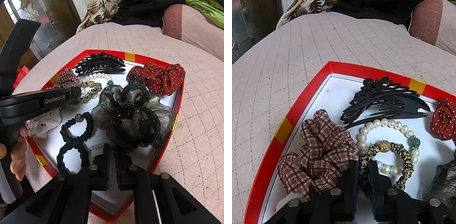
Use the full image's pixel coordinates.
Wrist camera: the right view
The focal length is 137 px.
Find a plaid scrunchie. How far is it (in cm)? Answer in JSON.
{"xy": [321, 150], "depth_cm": 11.2}
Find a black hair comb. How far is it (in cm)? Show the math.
Pixel: (383, 101)
Edge pixels: (380, 79), (385, 117)
Size in the image = √((385 - 380)² + (117 - 79)²) = 38 px
Actual size ≈ 4.6 cm
Depth = focal length × actual size / size in the image = 137 × 4.6 / 38 = 16.6 cm
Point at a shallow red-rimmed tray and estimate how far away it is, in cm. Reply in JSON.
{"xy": [286, 123], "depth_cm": 13.0}
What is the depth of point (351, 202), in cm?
7.3
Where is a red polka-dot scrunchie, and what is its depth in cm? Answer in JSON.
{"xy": [454, 119], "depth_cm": 15.2}
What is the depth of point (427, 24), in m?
0.343
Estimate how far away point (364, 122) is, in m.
0.154
